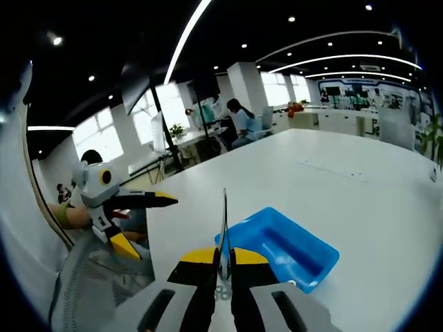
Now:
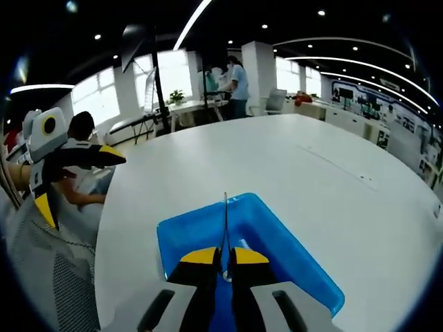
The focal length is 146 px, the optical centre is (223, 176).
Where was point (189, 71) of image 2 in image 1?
[182, 103]
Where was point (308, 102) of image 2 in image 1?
[300, 111]
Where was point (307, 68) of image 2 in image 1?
[292, 76]
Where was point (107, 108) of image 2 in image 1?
[110, 149]
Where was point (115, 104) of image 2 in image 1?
[118, 144]
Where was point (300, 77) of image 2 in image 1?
[287, 87]
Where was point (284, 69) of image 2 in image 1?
[271, 83]
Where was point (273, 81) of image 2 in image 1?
[263, 97]
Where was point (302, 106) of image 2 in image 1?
[295, 116]
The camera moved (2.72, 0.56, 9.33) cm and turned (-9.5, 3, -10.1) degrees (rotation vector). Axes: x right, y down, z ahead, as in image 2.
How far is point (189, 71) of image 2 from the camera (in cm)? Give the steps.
Same point in image 1: (182, 103)
Lens distortion: too large to triangulate
Depth by eye: about 324.8 cm
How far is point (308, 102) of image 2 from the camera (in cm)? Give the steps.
Same point in image 1: (300, 111)
Lens distortion: too large to triangulate
Depth by eye: about 222.6 cm
